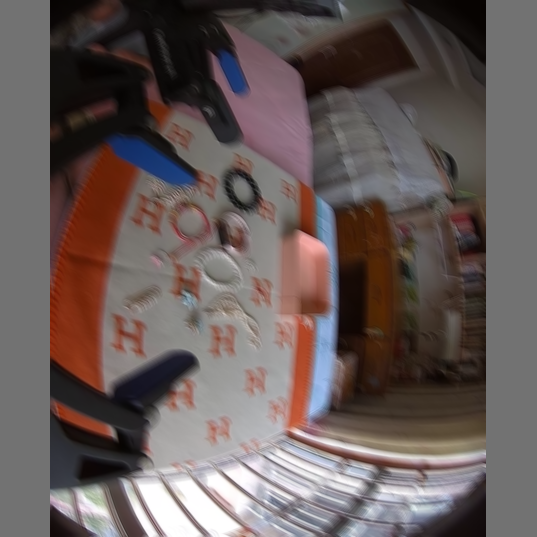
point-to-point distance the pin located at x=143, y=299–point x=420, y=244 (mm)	1795
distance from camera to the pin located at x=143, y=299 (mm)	245
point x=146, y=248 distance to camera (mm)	256
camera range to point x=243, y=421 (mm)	312
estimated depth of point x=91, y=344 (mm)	185
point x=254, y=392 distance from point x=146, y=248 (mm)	315
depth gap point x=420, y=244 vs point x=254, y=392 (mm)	898
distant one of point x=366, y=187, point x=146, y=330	point x=366, y=187
